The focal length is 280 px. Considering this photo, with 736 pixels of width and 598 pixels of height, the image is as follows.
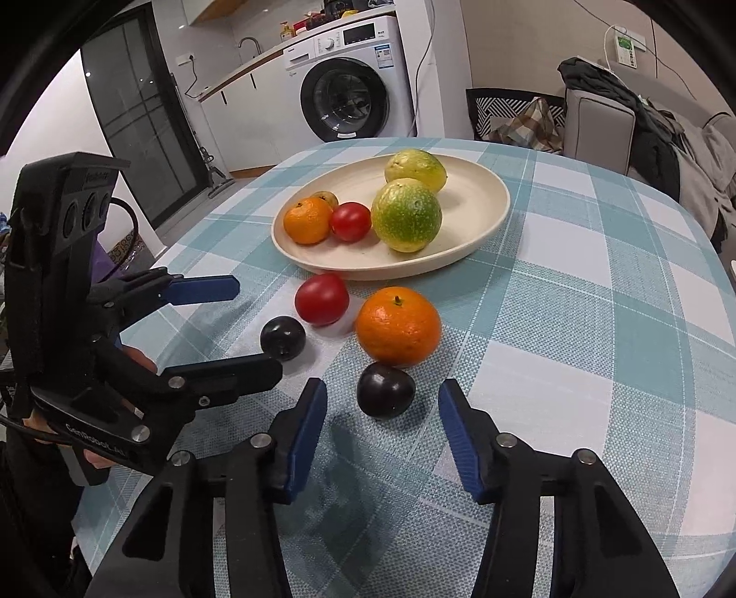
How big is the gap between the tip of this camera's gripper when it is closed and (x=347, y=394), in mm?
21

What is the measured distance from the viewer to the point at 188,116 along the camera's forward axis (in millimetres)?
1376

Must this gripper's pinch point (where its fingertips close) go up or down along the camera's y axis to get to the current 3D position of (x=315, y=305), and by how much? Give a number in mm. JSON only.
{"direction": "up", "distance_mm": 44}

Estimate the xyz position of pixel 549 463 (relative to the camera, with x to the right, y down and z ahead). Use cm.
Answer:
(5.1, 4.4, 6.6)

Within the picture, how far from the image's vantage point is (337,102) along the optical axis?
110.3 centimetres

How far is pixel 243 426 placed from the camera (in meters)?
0.136

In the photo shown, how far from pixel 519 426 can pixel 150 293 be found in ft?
0.726

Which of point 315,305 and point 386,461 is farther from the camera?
point 315,305

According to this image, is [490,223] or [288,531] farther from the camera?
[490,223]

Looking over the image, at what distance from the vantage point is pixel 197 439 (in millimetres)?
133

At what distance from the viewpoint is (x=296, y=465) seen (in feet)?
0.233

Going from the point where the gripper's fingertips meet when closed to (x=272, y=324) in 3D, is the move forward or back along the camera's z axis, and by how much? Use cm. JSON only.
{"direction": "forward", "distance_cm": 1.9}

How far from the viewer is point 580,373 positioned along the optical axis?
0.119m

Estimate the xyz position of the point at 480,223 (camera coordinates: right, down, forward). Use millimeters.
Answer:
(76, -74, 201)

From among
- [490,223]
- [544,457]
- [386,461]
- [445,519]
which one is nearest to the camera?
[544,457]

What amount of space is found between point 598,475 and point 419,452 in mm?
78

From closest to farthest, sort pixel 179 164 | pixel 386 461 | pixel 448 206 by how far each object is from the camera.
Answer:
pixel 386 461
pixel 448 206
pixel 179 164

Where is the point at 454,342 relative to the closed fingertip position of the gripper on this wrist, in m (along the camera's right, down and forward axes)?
(0.038, -0.024, 0.018)

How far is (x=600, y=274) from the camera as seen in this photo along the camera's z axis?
156 mm

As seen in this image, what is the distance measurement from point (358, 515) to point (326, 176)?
293mm

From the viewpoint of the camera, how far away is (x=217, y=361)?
0.106m

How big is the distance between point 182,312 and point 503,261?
0.271 metres

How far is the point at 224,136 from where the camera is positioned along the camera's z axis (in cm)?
160.4

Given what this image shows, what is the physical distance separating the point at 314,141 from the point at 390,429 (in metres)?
1.662

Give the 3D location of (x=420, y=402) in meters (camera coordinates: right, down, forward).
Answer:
(0.018, 0.040, 0.130)

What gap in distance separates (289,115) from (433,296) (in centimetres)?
168.0

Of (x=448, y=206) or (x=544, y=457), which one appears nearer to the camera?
(x=544, y=457)
